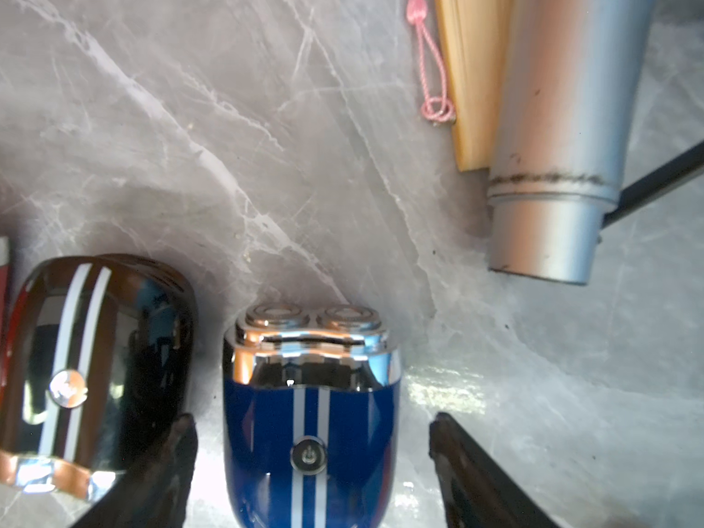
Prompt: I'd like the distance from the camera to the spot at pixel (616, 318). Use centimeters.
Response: around 13.1 cm

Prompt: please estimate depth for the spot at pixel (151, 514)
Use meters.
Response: around 0.068 m

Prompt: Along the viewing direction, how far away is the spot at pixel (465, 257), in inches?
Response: around 4.8 in

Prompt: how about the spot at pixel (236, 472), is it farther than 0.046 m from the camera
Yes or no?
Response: yes

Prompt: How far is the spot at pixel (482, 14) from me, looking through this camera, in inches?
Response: around 4.2 in

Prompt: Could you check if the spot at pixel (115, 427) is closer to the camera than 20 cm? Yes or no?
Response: yes

